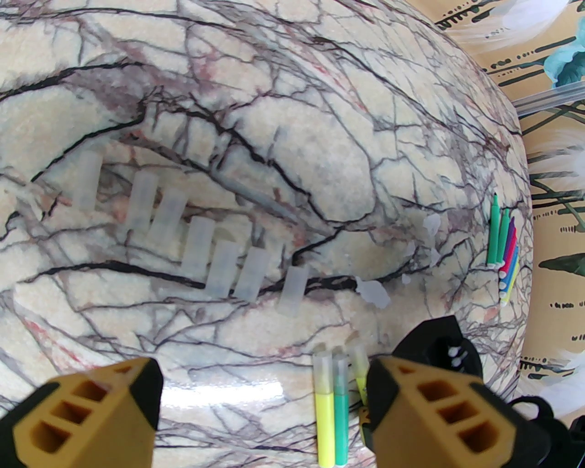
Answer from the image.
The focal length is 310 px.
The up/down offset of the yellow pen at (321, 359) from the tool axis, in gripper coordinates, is 4.3 inches down.
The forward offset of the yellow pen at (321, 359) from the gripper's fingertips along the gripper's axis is 3.2 inches.
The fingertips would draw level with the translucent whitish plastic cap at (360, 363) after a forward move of 3.6 inches.
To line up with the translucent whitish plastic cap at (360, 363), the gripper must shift right.
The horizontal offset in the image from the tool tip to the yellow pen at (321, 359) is 2.1 inches to the right.
